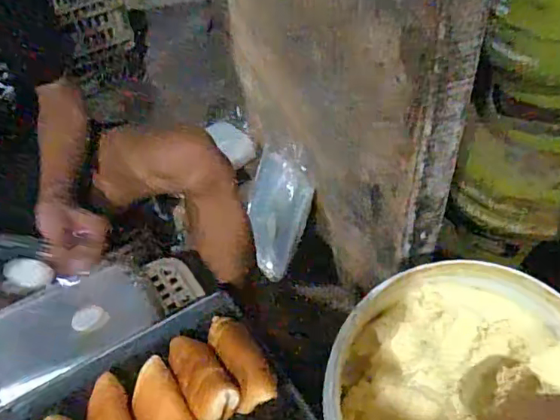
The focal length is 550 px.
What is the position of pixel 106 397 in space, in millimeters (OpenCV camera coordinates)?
(-208, 224, 654)

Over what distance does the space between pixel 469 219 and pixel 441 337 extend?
158mm

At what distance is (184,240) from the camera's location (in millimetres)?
887

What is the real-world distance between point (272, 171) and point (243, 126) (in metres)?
0.311

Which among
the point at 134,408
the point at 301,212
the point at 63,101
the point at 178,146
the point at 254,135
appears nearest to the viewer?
the point at 134,408

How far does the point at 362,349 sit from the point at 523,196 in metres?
0.274

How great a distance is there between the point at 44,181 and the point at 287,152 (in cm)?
43.5

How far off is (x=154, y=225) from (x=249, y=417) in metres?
0.346

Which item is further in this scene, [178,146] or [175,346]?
[178,146]

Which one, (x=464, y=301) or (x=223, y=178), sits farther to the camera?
(x=223, y=178)

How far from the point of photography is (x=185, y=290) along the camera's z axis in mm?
862

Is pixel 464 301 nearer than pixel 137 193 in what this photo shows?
Yes

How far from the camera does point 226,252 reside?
3.020ft

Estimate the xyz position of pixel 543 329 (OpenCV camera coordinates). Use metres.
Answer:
(0.309, 0.140, 0.641)

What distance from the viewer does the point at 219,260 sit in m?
0.914

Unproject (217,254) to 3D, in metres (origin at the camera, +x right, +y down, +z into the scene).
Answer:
(-0.104, 0.075, 0.914)

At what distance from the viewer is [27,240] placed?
2.490 ft

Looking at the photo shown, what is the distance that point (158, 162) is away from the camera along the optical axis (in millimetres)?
874

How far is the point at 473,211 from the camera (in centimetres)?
71.1

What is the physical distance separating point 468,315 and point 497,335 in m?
0.042

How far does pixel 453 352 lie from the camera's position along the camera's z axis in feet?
2.192

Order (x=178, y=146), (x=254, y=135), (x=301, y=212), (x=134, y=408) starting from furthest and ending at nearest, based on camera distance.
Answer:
(x=254, y=135), (x=301, y=212), (x=178, y=146), (x=134, y=408)

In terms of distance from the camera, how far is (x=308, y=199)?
3.340ft
